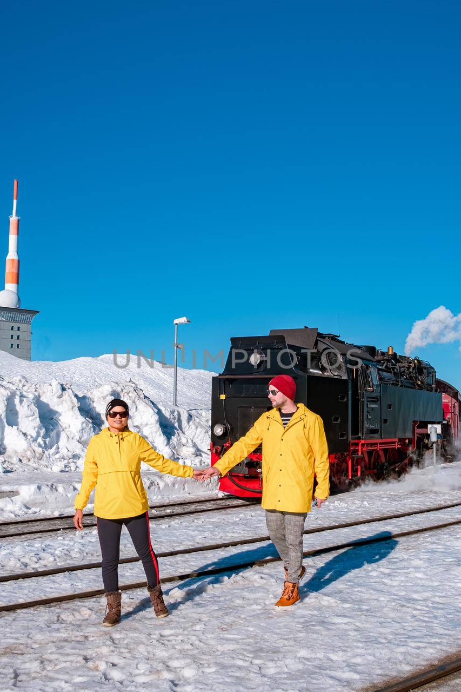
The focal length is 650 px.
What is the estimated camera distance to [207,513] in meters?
11.7

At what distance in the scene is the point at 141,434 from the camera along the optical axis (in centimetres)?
2190

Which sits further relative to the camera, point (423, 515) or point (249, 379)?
point (249, 379)

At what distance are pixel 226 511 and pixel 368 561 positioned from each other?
4787mm

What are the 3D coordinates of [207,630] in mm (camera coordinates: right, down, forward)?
(-184, 2255, 5102)

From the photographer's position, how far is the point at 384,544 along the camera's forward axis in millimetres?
8630

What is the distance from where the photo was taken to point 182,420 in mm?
26017

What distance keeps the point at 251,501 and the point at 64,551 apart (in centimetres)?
605

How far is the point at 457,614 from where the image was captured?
5.45 metres

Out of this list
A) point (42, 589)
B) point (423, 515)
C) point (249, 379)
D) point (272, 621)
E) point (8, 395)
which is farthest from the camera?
point (8, 395)

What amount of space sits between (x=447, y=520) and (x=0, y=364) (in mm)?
33861

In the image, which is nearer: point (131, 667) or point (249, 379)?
point (131, 667)

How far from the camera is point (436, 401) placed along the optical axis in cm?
2077

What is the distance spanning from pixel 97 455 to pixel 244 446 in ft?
4.47

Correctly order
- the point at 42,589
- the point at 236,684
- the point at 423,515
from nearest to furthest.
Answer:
the point at 236,684 → the point at 42,589 → the point at 423,515

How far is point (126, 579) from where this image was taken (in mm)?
6848

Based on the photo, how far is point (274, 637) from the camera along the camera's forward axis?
4.91m

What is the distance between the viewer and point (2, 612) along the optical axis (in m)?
5.68

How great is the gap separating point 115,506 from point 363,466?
426 inches

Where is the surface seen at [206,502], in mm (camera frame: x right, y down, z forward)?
(-501, 3243, 13336)

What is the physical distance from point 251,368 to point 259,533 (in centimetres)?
481

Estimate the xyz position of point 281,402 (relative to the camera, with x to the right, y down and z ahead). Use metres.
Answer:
(0.46, 0.52, 5.87)

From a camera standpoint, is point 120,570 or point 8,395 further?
point 8,395
